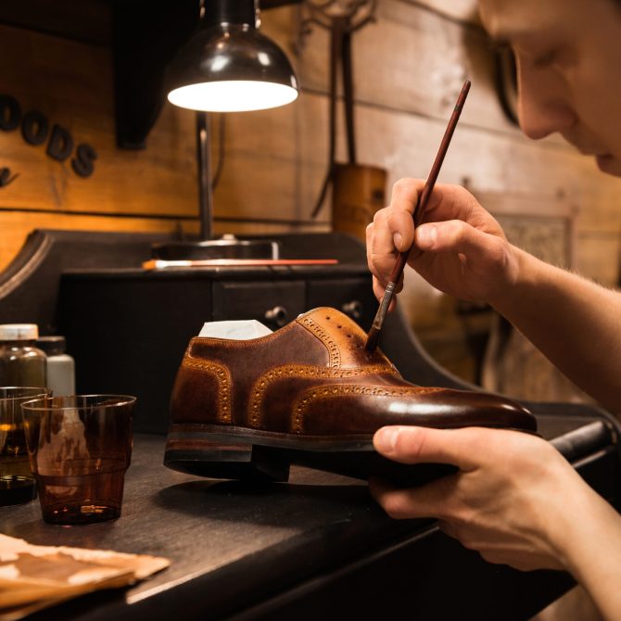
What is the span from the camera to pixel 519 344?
8.38ft

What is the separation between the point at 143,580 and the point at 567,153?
289cm

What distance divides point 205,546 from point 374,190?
4.10ft

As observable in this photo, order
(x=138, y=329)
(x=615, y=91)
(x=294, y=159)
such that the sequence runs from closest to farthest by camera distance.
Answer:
(x=615, y=91), (x=138, y=329), (x=294, y=159)

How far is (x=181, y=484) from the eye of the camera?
0.87m

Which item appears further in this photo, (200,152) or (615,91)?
(200,152)

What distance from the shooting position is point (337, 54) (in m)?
2.00

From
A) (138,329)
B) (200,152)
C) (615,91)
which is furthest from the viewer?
(200,152)

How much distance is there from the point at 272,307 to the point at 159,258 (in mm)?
223

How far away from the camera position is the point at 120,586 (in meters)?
0.56

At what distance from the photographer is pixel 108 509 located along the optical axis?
0.75m

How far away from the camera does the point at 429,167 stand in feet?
7.93

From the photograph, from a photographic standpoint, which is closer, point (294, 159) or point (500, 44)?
point (500, 44)

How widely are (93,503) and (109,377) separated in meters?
0.50

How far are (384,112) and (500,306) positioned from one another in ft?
4.38

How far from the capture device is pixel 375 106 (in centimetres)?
221

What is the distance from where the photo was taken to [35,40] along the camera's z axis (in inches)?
53.3

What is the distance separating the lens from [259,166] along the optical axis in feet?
6.03

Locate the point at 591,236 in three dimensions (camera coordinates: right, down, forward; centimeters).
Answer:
(113, -30, 327)

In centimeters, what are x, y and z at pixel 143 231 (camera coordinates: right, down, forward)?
(-31, -15, 153)

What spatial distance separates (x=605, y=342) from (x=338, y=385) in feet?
1.54

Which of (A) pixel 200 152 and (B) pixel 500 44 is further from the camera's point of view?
(A) pixel 200 152

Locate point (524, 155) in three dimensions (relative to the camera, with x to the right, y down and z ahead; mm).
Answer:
(751, -546, 2867)
